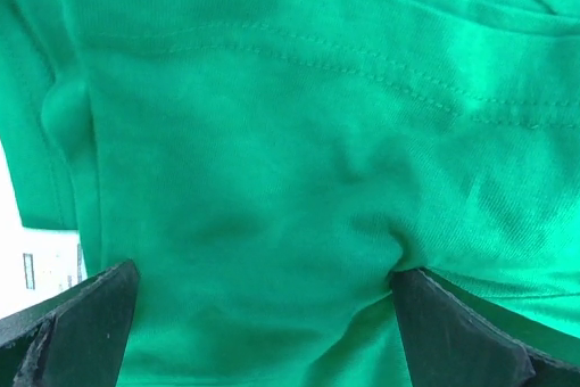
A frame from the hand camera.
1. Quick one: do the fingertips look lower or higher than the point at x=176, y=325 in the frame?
higher
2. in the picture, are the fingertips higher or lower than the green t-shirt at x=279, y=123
lower
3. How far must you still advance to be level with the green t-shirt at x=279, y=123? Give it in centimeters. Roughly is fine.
2 cm
